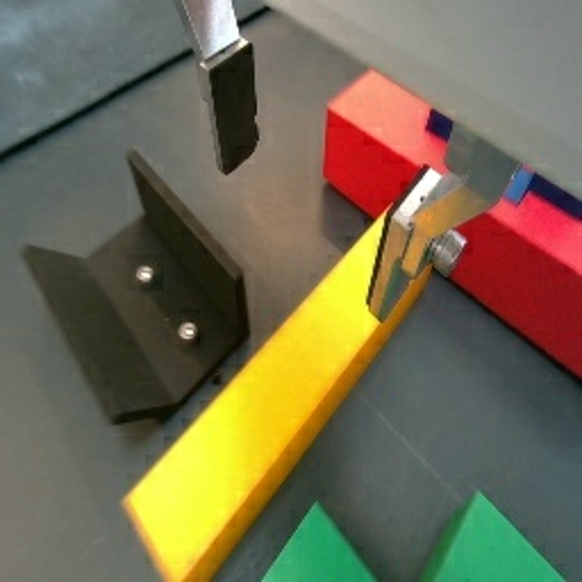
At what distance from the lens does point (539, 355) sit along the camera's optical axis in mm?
223

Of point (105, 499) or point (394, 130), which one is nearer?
point (105, 499)

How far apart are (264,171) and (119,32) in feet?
0.69

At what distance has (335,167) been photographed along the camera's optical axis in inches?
11.11

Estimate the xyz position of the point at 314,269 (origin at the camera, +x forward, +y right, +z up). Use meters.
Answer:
(0.259, 0.022, 0.012)

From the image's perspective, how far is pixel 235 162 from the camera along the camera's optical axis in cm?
15.8

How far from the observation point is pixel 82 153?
1.077 ft

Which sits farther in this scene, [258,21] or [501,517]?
[258,21]

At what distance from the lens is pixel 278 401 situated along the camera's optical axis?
0.568 feet

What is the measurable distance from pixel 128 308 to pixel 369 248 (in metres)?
0.16

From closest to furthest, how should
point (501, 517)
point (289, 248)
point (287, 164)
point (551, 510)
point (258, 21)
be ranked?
point (501, 517), point (551, 510), point (289, 248), point (287, 164), point (258, 21)

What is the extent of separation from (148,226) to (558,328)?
0.917 feet

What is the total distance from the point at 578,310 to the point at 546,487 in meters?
0.07

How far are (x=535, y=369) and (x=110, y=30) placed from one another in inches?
17.36

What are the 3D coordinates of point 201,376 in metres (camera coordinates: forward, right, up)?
(0.213, -0.050, -0.039)

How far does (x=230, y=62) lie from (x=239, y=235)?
0.14 m

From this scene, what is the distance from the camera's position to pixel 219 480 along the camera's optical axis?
0.512ft

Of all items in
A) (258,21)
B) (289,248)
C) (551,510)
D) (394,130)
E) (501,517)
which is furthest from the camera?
(258,21)

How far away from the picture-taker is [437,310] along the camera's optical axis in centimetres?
24.1

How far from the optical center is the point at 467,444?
199mm

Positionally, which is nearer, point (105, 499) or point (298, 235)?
point (105, 499)

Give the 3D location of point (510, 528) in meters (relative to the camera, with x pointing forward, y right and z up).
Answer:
(0.152, 0.097, -0.077)

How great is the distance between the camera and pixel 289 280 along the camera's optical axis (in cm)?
25.4
